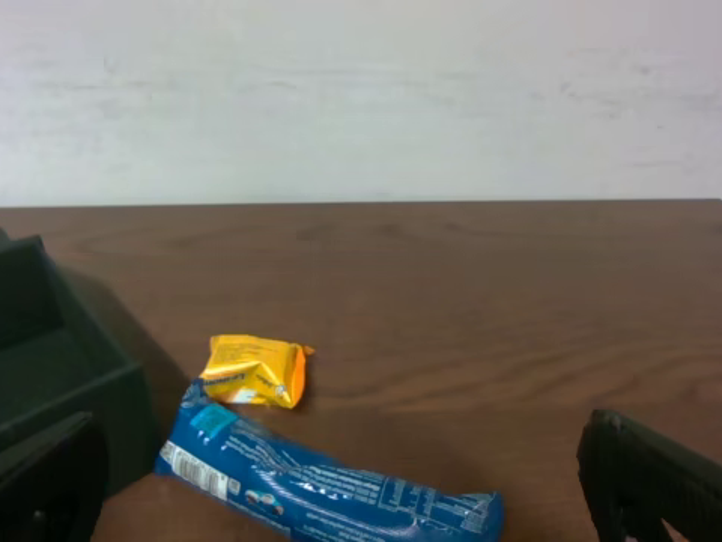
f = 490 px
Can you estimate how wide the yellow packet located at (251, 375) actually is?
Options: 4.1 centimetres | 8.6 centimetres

4.1 centimetres

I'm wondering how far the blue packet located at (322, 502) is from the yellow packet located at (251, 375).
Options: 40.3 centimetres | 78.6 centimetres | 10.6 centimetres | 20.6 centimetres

10.6 centimetres

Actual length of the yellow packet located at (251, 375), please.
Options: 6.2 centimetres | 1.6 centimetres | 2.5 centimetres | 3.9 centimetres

6.2 centimetres

